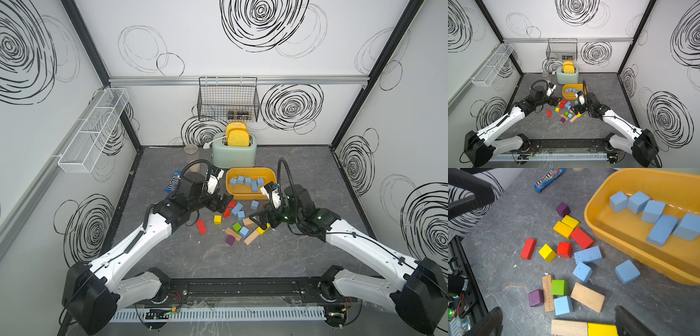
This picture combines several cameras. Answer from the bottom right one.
**Before grasping the blue building blocks at (637, 202), what lateral and vertical alignment move is needed?
A: right: 171 millimeters and up: 53 millimeters B: left: 171 millimeters and down: 53 millimeters C: left: 171 millimeters and up: 53 millimeters D: right: 171 millimeters and down: 53 millimeters**
A

**what's the side-to-side gap from the fingers to the lone cube at (627, 272)
A: left: 126 millimeters B: right: 126 millimeters**
B

**how much do we shift the wrist sideways to center the fingers on the speckled oblong brick at (587, 254)
A: left: 67 millimeters B: right: 67 millimeters**
B

**Is the pointing axis of your fingers within 43 millimeters of the shiny green cube at (558, 287)?
A: No B: Yes**
A

**Tell me which way, left or right, the TCP should go for the thin plain-wood slat at (548, 293).
A: left B: right**
A

**Work out how far the gripper fingertips are from the small cube at (582, 272).
A: 81 millimeters B: 613 millimeters C: 159 millimeters D: 312 millimeters**
C

